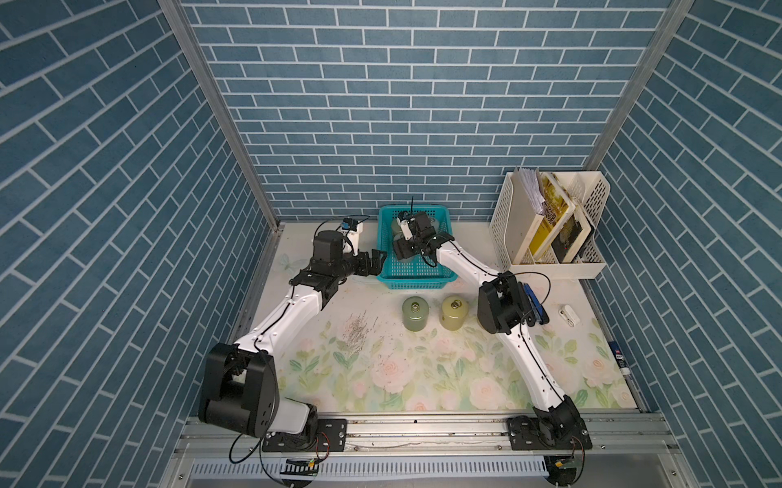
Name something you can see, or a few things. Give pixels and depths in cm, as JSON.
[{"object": "olive green tea canister", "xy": [453, 316], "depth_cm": 88.7}, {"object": "yellow green tea canister", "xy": [415, 308], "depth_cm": 88.4}, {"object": "white perforated file holder", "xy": [543, 224], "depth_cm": 101.6}, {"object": "white fabric butterfly", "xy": [284, 259], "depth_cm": 112.1}, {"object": "black book", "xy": [569, 240], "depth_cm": 100.3}, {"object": "white small device", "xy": [567, 312], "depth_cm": 94.4}]
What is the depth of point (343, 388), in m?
0.830
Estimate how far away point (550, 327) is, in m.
0.950
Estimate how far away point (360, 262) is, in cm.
76.5
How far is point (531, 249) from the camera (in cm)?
104.6
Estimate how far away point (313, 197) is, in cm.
117.9
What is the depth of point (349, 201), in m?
1.199
